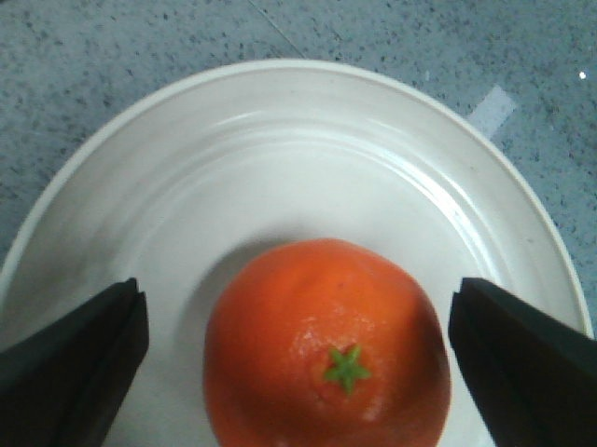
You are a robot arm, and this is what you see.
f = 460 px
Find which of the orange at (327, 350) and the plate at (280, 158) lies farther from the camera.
The plate is deeper.
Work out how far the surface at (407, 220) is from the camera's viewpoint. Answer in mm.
Depth: 188mm.
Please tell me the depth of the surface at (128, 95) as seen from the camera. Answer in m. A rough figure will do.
Approximately 0.17m.
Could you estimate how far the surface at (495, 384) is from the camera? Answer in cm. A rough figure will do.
9cm or so.
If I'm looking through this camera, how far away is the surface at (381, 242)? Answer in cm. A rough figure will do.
Maybe 18cm.
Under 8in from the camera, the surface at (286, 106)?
yes
